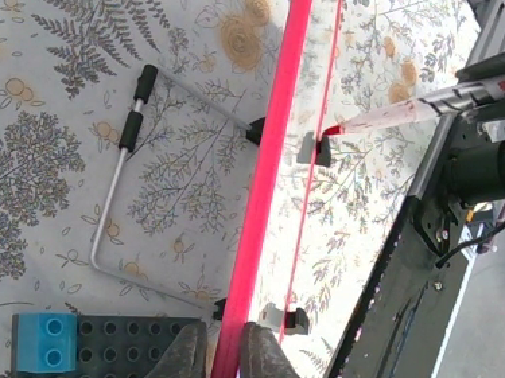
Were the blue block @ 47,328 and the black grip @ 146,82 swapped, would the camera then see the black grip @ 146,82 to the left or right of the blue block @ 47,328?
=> left
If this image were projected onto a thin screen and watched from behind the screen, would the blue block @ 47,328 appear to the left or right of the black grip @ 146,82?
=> right
